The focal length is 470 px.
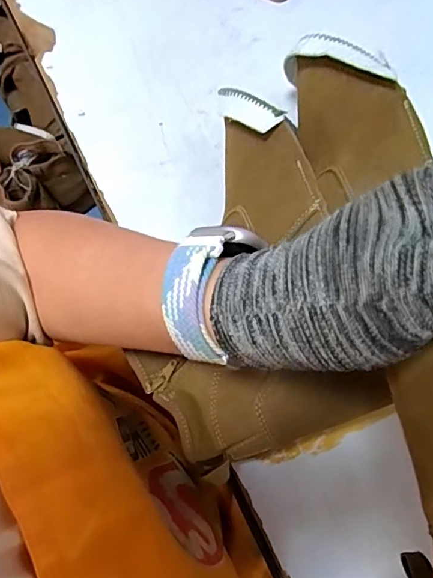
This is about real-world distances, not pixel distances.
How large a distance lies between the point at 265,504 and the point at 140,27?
44.7 cm

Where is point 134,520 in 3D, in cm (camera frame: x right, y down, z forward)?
(-4.5, 12.6, 24.5)

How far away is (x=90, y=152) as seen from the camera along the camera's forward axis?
430mm

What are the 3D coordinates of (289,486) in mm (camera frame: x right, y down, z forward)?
(55, 150, 343)

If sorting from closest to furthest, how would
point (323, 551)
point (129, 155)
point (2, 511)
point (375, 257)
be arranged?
point (375, 257) → point (2, 511) → point (323, 551) → point (129, 155)

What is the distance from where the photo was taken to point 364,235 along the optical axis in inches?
6.08

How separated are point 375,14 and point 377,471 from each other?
0.434 meters

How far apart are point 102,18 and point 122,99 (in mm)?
102

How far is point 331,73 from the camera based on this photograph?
0.348 meters

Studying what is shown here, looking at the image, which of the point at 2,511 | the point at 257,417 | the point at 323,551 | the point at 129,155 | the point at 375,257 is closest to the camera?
the point at 375,257

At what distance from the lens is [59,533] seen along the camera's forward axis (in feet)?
0.653

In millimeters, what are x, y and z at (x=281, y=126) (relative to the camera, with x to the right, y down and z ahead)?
(43, -107, 323)

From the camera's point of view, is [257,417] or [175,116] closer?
[257,417]

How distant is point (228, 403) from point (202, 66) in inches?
12.81

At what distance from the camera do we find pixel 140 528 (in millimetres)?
246

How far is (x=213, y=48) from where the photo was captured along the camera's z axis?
1.530ft

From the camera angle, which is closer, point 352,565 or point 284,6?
point 352,565

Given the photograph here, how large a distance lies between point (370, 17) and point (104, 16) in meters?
0.263

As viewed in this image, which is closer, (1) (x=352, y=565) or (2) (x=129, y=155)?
(1) (x=352, y=565)

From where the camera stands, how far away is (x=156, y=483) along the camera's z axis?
1.094ft

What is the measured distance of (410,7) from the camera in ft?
1.624

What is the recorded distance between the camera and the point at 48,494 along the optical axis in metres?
0.206

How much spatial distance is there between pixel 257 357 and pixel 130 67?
1.222 ft
